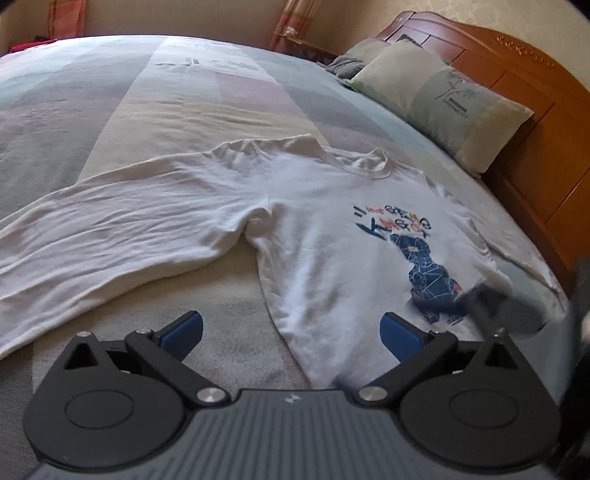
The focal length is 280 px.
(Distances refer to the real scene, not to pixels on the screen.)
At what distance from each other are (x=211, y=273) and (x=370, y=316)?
0.463 feet

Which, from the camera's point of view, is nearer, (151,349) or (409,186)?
(151,349)

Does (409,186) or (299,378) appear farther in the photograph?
(409,186)

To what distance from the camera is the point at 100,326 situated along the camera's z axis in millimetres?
145

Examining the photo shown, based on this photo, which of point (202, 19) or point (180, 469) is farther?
point (202, 19)

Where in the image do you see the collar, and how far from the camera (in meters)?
(363, 164), 0.427 meters

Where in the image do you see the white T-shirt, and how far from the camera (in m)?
(324,229), 0.291 m

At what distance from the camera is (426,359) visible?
0.076 m

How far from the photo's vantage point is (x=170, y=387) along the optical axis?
0.219ft

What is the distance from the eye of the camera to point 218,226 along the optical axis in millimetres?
231

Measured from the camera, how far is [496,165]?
2.563ft

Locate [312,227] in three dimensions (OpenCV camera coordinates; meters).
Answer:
(0.021, -0.022, 0.285)

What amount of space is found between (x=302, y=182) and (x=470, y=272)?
0.280 meters

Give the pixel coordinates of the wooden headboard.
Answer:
[523, 81]

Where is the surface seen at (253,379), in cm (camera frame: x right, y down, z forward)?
(-2.5, 8.6, 16.6)

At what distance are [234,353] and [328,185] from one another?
255 mm

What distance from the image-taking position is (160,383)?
6.3 centimetres

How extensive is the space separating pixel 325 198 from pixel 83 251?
0.268 m

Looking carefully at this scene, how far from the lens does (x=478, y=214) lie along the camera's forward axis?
0.550 meters

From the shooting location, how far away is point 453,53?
3.009 feet

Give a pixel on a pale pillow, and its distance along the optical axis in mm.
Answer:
(442, 99), 757 mm

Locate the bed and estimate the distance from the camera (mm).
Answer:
[184, 110], 369 mm
